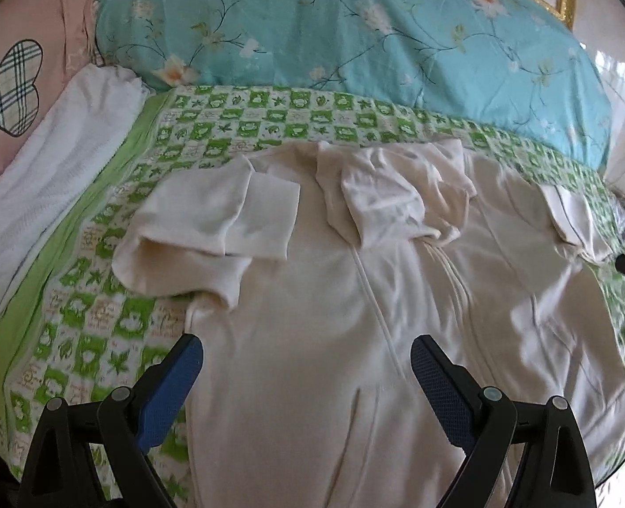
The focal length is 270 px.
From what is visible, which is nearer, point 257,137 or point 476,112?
point 257,137

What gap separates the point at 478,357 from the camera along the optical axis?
21.8cm

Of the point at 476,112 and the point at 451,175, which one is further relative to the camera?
the point at 476,112

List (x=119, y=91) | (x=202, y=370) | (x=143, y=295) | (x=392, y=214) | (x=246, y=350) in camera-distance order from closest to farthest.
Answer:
(x=202, y=370) < (x=246, y=350) < (x=143, y=295) < (x=392, y=214) < (x=119, y=91)

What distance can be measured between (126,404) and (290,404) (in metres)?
0.148

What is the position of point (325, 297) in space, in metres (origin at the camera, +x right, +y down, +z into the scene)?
(0.013, 0.040, 0.253)

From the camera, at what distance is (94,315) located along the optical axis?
21.1cm

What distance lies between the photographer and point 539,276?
9.94 inches

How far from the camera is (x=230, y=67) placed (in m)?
0.443

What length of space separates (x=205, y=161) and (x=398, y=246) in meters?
0.304

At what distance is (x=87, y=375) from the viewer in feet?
0.563

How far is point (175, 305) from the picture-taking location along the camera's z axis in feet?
0.771

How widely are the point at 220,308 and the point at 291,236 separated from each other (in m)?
0.108

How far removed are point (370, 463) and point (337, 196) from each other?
272mm

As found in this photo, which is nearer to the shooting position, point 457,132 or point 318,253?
point 318,253

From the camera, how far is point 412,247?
301 mm

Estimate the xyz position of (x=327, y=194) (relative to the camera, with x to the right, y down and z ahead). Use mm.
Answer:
(17, -69, 315)

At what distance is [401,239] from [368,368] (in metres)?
0.149

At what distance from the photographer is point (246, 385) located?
190 mm

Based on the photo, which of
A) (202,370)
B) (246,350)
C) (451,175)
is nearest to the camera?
(202,370)

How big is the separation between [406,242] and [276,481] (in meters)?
0.271

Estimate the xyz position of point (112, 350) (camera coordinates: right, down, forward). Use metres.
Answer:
(-0.188, 0.090, 0.194)

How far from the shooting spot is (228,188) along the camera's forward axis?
29.9cm
